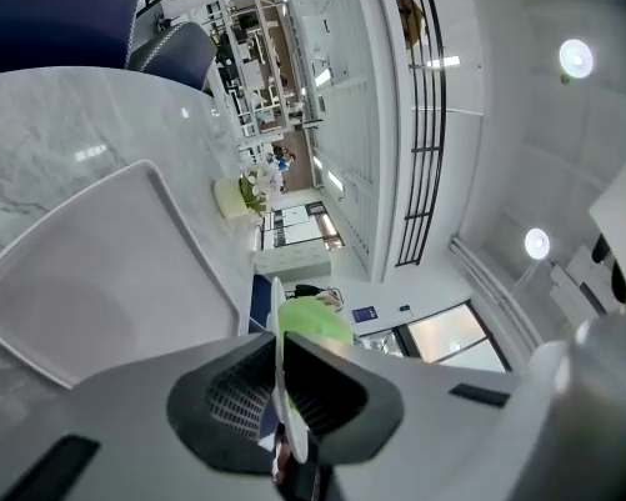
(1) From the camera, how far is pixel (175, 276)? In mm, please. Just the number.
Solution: 243
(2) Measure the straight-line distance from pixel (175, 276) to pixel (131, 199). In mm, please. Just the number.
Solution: 132
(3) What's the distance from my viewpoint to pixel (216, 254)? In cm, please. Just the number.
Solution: 43.0
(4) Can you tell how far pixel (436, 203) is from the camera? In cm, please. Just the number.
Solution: 364.7
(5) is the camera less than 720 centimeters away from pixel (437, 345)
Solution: Yes
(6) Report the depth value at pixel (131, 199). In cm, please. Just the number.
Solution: 16.8
